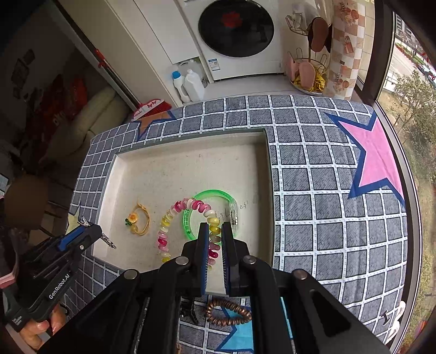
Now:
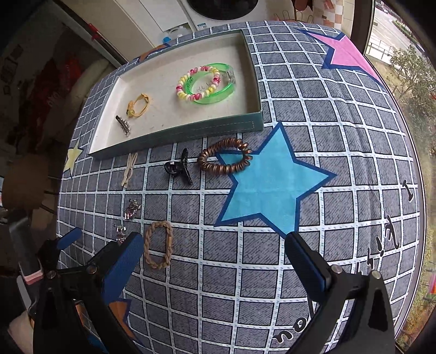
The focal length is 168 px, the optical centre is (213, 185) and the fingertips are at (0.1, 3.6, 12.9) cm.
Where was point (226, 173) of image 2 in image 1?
[228, 324]
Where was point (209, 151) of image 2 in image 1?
[214, 304]
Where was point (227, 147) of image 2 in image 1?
[231, 309]
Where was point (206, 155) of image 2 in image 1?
[211, 306]
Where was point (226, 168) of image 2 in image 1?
[229, 322]
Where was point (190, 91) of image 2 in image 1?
[188, 225]
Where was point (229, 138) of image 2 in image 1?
[233, 304]
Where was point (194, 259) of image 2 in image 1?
out of view
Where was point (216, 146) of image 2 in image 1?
[221, 303]
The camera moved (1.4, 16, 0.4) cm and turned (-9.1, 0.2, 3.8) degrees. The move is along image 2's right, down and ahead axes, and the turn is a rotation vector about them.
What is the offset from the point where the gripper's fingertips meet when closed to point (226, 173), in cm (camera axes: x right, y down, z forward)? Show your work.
Match in image 1: (228, 324)
Lens distortion: too large to triangulate
Depth by eye ≈ 17.6 cm
Right of the camera ≈ 1.3 cm
Down from the camera ≈ -1.4 cm
From the fingertips = (right, down, depth) - fingertips = (1.3, -1.4, 17.6) - (0.1, 3.6, 12.9) = (1.2, -5.0, 4.7) cm
Is that point where the fingertips would close? no
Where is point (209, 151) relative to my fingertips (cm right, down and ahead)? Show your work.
Match in image 1: (214, 304)
Lens distortion: too large to triangulate
Depth by eye ≈ 18.9 cm
Right of the camera = (x - centre x) * depth / focal length = (209 - 213) * 18.9 / 168 = -0.4 cm
Down from the camera = (y - centre y) * depth / focal length = (151 - 185) * 18.9 / 168 = -3.8 cm
From the fingertips = (right, down, depth) - fingertips = (-0.4, -3.8, 18.9) - (0.1, 3.6, 12.9) = (-0.5, -7.4, 6.0) cm
Is that point where the fingertips would close? no
